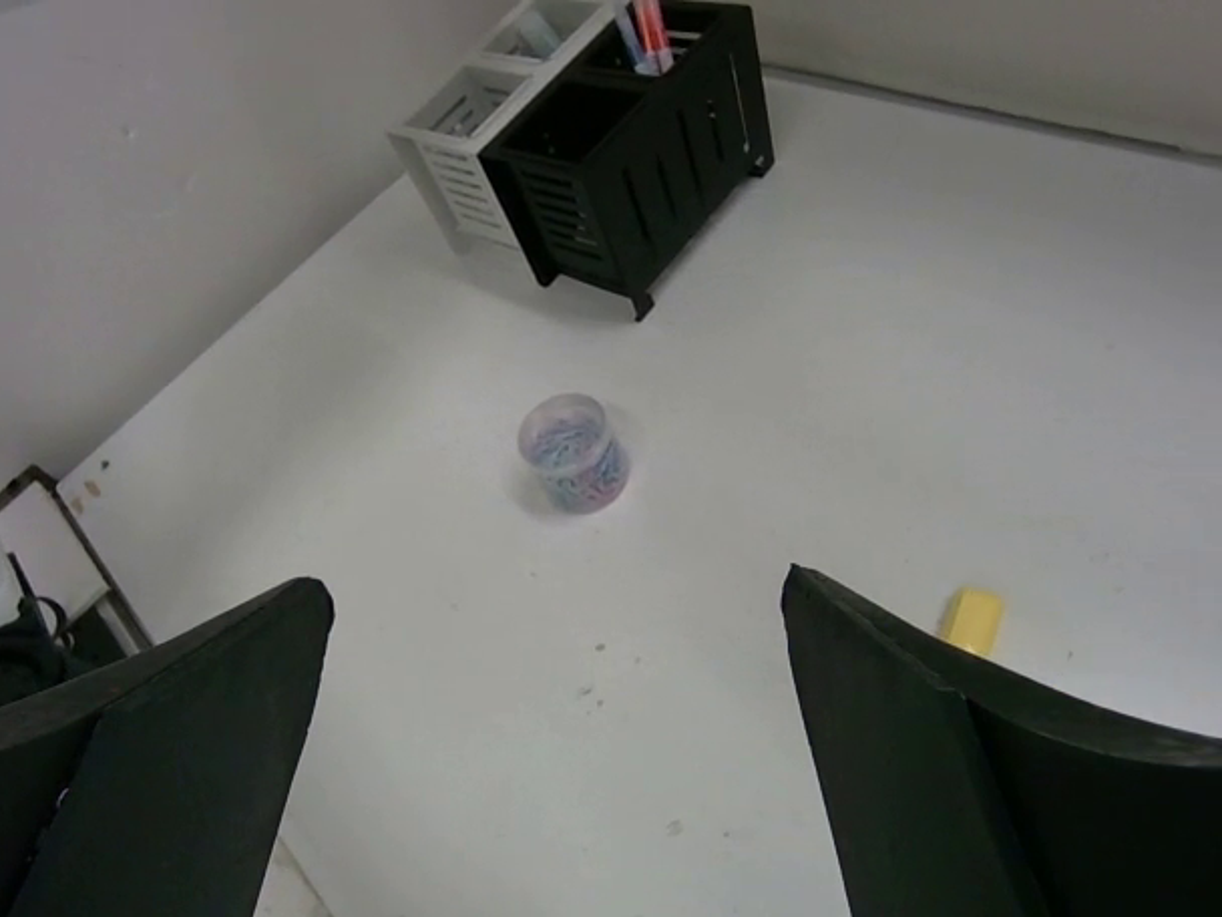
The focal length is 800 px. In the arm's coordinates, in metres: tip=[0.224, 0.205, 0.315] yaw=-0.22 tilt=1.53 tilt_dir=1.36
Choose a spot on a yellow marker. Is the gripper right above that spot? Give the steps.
Yellow marker: at (973, 614)
Going straight down, the gripper lands at: (765, 887)
Offset right in the picture: about 0.123 m
Offset up in the picture: about 0.111 m
Picture right, in the arm's axes = (cos(yaw), sin(yaw)) = (cos(-0.22), sin(-0.22)) = (0.976, -0.218)
Picture up, in the arm's axes = (-sin(yaw), cos(yaw)) = (0.218, 0.976)
Move = offset right * picture right + offset up * picture up = 0.123 * (0.976, -0.218) + 0.111 * (0.218, 0.976) = (0.144, 0.082) m
Target = tip + move = (0.224, 0.205) + (0.144, 0.082) = (0.368, 0.287) m
Length of the move = sqrt(0.144^2 + 0.082^2) = 0.166 m
Lined up (within 0.02 m)? 0.166 >= 0.02, so no
